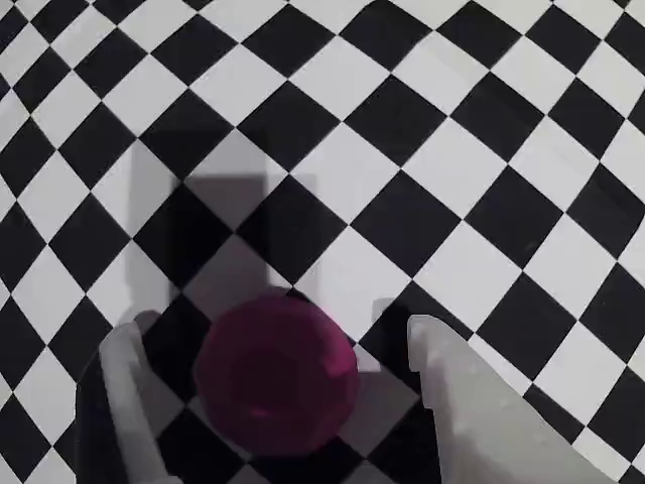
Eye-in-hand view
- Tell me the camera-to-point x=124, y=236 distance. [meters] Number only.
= 0.134
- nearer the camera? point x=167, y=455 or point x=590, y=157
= point x=167, y=455
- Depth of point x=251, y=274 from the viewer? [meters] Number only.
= 0.132
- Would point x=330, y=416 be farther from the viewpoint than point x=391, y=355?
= no
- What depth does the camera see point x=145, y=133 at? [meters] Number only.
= 0.141
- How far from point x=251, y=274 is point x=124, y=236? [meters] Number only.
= 0.037
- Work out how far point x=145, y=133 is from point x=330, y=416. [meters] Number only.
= 0.093
